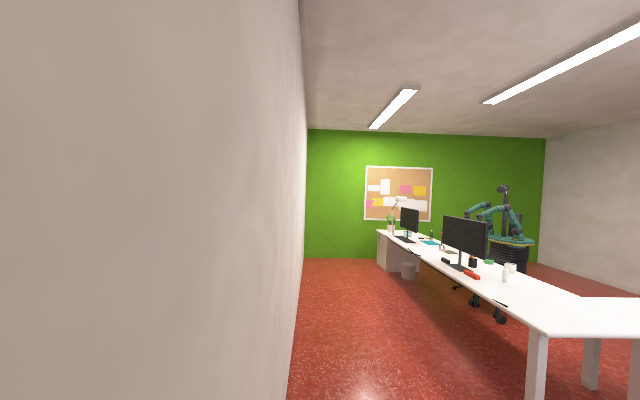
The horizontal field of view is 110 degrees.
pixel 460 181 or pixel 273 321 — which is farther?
pixel 460 181

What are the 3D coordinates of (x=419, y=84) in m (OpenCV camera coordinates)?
(1.294, -1.502, 2.953)

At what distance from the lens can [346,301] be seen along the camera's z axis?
3266 millimetres

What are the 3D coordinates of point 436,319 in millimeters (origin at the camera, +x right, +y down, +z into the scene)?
(1473, 1511, 2871)

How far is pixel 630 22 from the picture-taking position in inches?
69.38

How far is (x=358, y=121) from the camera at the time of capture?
15.038ft

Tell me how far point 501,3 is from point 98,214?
2.580m

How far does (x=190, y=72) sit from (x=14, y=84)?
7.41 inches

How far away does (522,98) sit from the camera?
327.3cm

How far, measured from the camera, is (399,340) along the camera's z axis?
243.8 cm

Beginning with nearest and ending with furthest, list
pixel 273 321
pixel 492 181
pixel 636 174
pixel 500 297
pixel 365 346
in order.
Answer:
1. pixel 273 321
2. pixel 500 297
3. pixel 365 346
4. pixel 636 174
5. pixel 492 181

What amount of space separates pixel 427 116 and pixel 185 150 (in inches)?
183.85

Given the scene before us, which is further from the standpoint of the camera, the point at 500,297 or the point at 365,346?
the point at 365,346

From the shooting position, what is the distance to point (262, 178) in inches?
27.25

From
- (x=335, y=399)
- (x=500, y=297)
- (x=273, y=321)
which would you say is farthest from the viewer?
(x=500, y=297)

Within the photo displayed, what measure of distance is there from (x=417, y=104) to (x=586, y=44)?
178.9 cm

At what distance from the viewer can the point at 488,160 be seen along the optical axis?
17.724 feet

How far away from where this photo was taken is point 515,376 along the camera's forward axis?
6.559 feet

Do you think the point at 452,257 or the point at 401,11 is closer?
the point at 401,11

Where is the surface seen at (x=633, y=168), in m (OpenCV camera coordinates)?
(5.431, -0.546, 3.933)

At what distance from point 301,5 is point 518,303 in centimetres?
284.0

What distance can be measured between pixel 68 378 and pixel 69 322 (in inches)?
1.42

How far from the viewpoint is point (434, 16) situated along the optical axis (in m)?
1.817
